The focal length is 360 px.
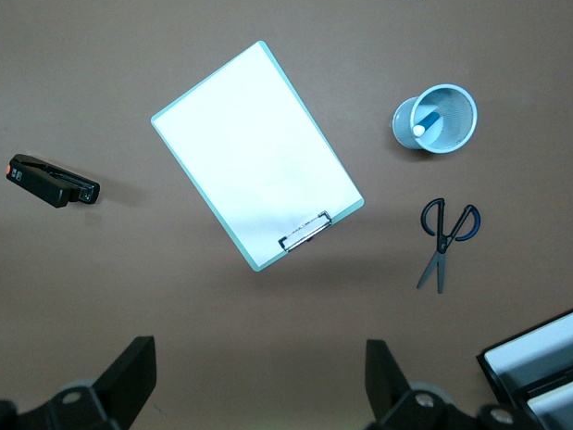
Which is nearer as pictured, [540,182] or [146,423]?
[540,182]

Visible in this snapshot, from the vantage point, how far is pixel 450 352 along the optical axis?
0.63 meters

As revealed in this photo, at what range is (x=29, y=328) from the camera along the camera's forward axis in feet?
2.13

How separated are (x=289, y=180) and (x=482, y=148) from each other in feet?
1.04

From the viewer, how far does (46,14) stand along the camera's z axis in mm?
563

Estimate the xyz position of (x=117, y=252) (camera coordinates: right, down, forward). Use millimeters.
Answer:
(-296, 65, 623)

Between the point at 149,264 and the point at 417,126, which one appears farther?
the point at 149,264

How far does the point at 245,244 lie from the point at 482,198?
0.40m

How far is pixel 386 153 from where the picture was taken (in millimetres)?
582

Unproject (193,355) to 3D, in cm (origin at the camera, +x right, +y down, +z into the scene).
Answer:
(-16.9, 25.6, 65.0)

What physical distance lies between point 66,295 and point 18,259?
4.06 inches

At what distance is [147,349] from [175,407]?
63.0 cm

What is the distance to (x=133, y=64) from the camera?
571 mm

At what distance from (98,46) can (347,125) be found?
41.7 centimetres

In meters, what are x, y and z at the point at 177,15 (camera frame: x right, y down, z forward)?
(-0.171, -0.312, 0.558)

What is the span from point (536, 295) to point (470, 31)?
450 millimetres

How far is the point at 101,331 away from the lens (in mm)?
648

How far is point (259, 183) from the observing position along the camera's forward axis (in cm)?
59.4

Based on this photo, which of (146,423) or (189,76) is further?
(146,423)

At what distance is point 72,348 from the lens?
655 millimetres

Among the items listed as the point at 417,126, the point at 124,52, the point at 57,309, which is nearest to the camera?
the point at 417,126

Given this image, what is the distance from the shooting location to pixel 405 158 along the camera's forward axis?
582 millimetres

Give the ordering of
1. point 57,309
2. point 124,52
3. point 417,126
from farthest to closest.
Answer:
point 57,309, point 124,52, point 417,126
